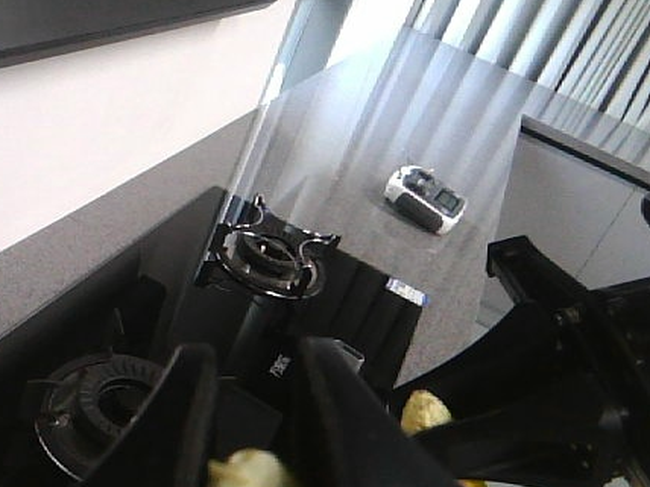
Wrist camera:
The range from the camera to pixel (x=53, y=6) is 0.63 metres.
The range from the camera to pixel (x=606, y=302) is 0.31 metres.
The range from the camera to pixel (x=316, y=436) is 0.09 metres.
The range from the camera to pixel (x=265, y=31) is 1.43 metres.
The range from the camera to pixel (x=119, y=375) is 0.73 metres.
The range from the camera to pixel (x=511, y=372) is 0.32 metres.
